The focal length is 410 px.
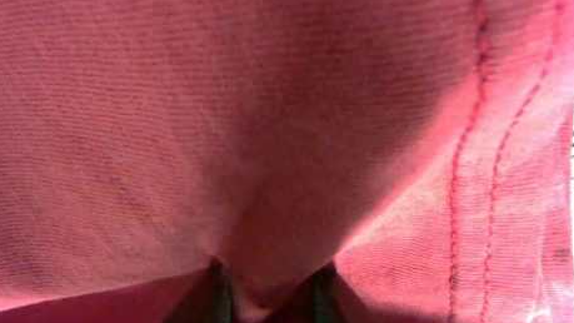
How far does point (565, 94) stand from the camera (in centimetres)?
8.1

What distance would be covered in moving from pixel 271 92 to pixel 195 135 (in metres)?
0.02

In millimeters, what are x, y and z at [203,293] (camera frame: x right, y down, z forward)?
(-16, 25, 78)

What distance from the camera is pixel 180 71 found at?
0.259 feet

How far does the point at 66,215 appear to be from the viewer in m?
0.10

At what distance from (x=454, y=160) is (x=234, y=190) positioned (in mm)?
49

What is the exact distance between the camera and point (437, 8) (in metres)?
0.07

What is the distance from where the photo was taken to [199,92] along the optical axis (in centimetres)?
8.1

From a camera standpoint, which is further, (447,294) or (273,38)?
(447,294)

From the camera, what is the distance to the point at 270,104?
8.2 cm

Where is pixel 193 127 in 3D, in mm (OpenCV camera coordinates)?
(-20, -7, 85)

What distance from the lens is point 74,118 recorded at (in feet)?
0.28

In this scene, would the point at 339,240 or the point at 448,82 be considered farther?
the point at 339,240

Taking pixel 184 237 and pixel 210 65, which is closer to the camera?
pixel 210 65

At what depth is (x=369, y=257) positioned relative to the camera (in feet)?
0.34

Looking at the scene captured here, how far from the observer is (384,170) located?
8.7 cm

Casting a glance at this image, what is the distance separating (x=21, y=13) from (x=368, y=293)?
0.338ft

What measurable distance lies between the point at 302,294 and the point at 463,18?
70 mm

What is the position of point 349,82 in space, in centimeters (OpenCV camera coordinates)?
(1.2, -1.5, 7.8)

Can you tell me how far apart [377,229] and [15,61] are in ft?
0.29
